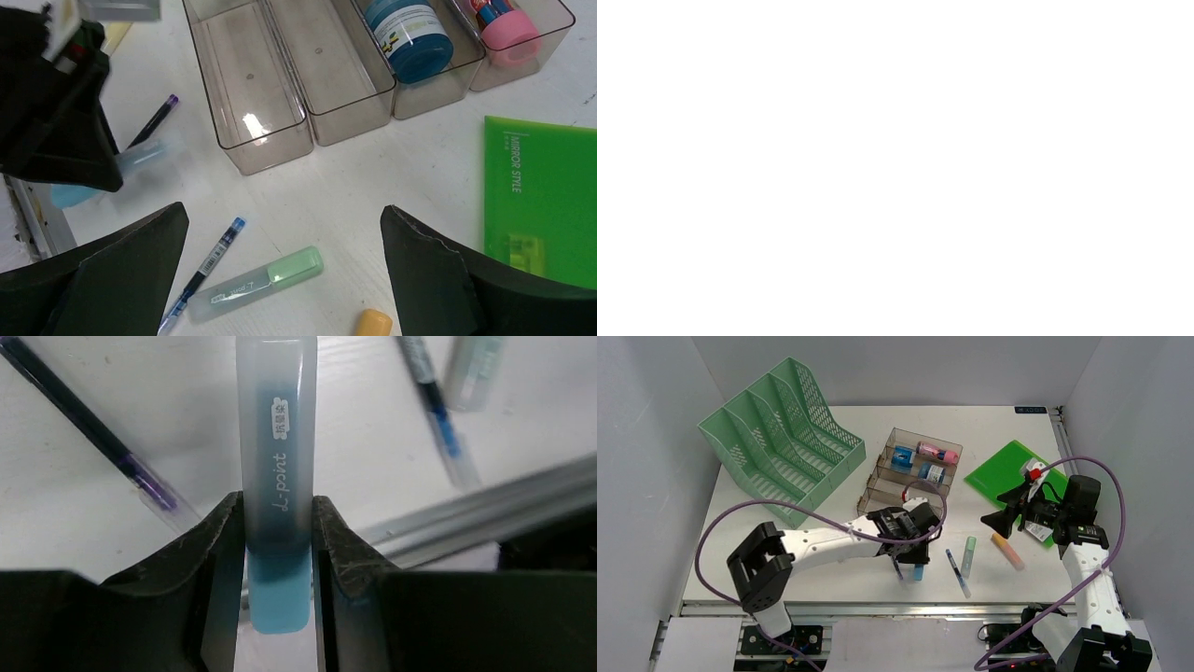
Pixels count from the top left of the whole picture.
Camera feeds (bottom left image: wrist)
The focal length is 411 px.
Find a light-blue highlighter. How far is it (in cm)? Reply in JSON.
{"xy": [276, 444], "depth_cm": 12.1}
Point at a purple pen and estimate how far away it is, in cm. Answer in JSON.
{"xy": [75, 420], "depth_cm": 17.7}
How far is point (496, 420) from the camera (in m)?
0.245
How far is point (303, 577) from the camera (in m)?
0.145
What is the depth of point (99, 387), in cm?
17.7
